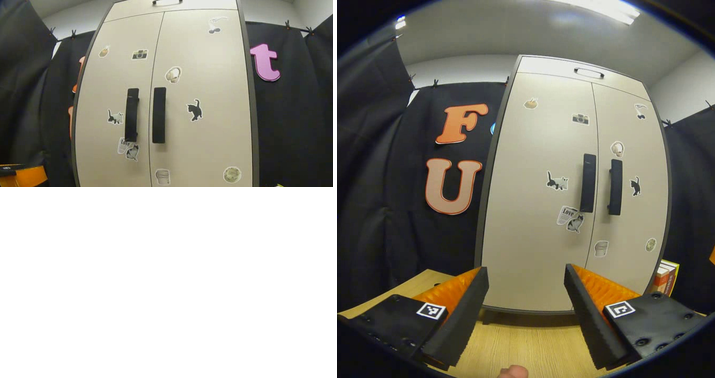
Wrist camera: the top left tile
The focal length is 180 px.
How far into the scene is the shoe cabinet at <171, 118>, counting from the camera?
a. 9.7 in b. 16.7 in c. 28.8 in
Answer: b. 16.7 in
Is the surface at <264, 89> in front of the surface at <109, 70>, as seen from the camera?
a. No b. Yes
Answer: a. No
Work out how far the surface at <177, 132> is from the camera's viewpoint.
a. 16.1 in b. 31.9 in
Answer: a. 16.1 in
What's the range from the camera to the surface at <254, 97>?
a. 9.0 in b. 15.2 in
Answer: b. 15.2 in
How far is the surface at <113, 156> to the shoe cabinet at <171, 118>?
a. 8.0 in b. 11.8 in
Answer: a. 8.0 in
